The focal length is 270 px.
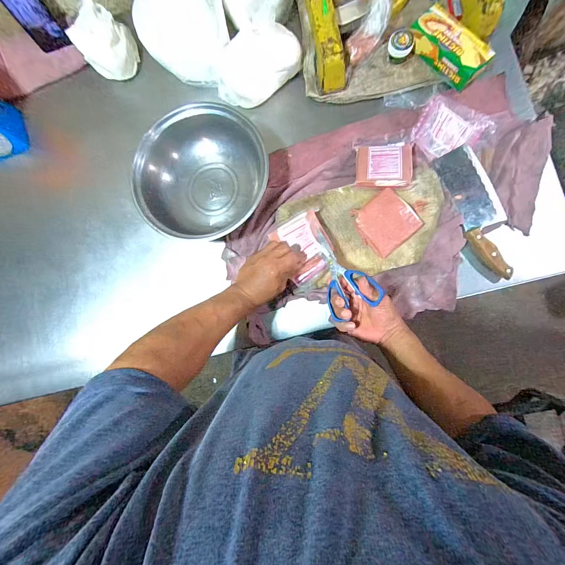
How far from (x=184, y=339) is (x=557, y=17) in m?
1.762

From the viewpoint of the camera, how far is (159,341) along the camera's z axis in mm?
339

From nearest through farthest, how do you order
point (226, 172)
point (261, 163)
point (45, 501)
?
point (45, 501) < point (261, 163) < point (226, 172)

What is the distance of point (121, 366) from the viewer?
30.2 cm

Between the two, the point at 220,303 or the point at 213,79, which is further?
the point at 213,79

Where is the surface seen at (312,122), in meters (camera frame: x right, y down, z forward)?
(0.067, -0.358, 0.610)

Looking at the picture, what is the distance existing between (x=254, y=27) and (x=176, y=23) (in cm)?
16.2

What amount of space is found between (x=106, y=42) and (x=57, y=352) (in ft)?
2.365

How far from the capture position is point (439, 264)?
536mm

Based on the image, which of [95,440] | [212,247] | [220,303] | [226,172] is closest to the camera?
[95,440]

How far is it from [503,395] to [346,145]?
1.385 meters

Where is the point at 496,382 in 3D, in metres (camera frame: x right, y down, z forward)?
(0.994, 0.465, 1.264)

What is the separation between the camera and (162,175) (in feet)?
1.914

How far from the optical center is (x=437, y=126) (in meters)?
0.546

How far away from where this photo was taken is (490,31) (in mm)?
552

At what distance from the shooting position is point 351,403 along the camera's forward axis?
275 mm

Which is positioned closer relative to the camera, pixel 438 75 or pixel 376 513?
pixel 376 513

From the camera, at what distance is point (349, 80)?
598 mm

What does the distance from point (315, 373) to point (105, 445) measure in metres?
0.211

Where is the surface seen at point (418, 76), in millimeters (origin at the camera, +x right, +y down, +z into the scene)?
(286, -435, 573)

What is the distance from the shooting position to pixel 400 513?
173mm

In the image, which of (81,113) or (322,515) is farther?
(81,113)

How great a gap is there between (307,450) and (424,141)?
594 mm
